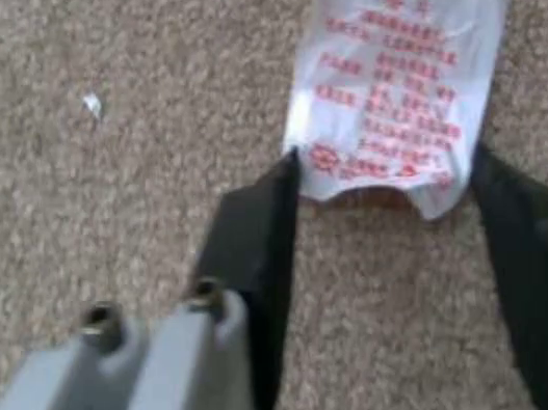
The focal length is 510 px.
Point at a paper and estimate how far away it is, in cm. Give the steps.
Location: (398, 46)
Endpoints: (296, 67), (483, 109)
Apparent span = sqrt((483 - 296)^2 + (109 - 67)^2) = 192 px
True span ≈ 4.9 cm
Distance = focal length * true span / apparent span = 510 * 4.9 / 192 = 13.0 cm
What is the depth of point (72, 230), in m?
0.137
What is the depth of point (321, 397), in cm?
12.3
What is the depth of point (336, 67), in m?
0.133
